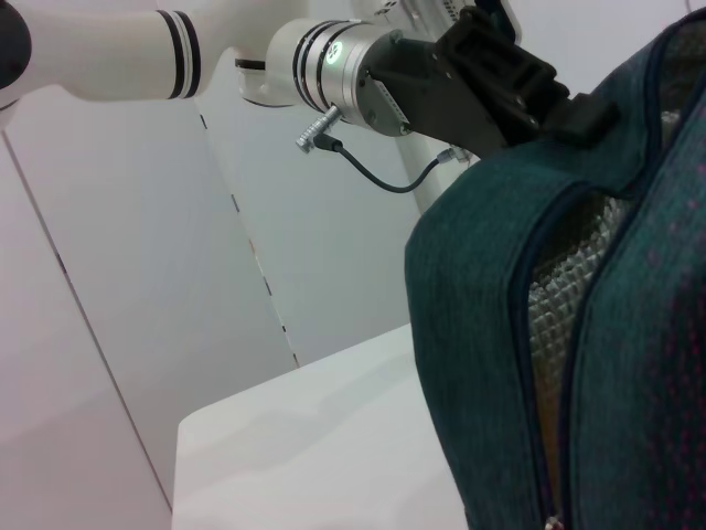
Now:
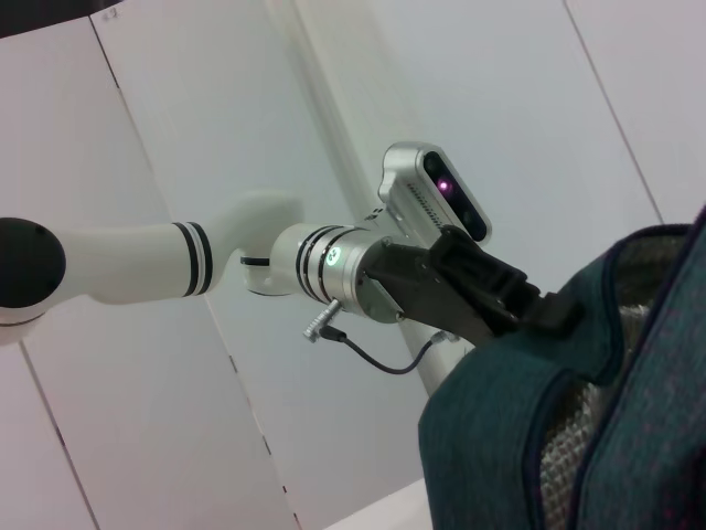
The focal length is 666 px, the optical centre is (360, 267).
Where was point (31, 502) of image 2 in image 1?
[34, 324]
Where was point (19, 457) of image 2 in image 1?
[20, 281]
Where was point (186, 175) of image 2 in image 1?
out of view
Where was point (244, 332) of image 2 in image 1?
[247, 172]
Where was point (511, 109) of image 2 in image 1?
out of view
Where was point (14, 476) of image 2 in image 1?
[17, 298]
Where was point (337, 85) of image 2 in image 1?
out of view
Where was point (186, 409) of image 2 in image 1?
[188, 245]
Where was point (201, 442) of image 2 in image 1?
[202, 278]
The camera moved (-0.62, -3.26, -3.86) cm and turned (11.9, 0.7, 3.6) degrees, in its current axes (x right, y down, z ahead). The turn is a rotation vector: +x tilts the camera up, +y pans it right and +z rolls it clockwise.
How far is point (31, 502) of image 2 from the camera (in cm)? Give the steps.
Same point in image 1: (34, 324)
Lens distortion: small
Corrected for the turn = (34, 324) rotated by (-11.9, -0.7, -3.6) degrees = (18, 491)
Shift in x = 18 - 31 = -13 px
Pixels from centre = 18 - 360 = -342 px
Depth = (focal length × move right - pixels from centre × move ahead) / shift = (666 × (-0.62) - (-342) × (-3.86)) / (-13) = (-412.92 - 1320.12) / (-13) = -1733.04 / (-13) = 133.3 cm
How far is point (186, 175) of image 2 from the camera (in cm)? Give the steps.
Same point in image 1: out of view, so can't triangulate
Depth ≈ 143.0 cm
